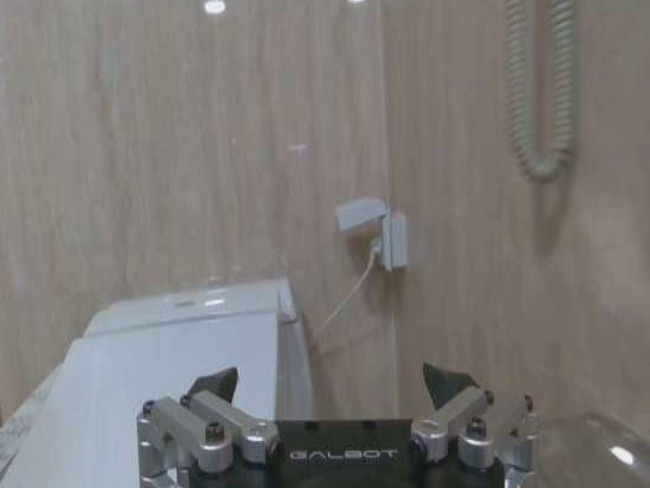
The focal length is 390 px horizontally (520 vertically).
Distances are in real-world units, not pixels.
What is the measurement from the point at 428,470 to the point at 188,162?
99.9 centimetres

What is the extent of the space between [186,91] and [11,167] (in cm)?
48.4

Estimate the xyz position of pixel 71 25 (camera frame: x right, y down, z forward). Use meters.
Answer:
(-0.655, -0.423, 0.997)

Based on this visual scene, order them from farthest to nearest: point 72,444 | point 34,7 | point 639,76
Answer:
point 34,7 → point 72,444 → point 639,76

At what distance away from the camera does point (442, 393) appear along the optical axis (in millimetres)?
168

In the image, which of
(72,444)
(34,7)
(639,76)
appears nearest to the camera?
(639,76)

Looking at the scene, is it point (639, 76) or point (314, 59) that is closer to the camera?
point (639, 76)

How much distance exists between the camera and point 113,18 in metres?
1.01

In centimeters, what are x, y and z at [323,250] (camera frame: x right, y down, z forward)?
(-0.4, 1.3, 103.2)

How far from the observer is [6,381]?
3.271 feet

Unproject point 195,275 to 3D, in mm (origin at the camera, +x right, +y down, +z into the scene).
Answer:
(-344, 63, 1022)

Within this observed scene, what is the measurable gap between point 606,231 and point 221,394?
371 millimetres

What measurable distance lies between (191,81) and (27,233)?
1.735 ft

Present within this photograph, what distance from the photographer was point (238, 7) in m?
1.02

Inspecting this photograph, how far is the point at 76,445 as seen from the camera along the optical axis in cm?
54.0

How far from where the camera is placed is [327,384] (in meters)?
1.01

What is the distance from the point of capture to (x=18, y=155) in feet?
3.27

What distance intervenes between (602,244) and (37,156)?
120.5 cm

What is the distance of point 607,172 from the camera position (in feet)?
1.19

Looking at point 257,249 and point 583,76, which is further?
point 257,249

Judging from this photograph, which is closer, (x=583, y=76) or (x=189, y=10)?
(x=583, y=76)

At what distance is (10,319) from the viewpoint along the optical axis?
1.00 meters

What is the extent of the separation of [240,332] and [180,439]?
56.3 cm
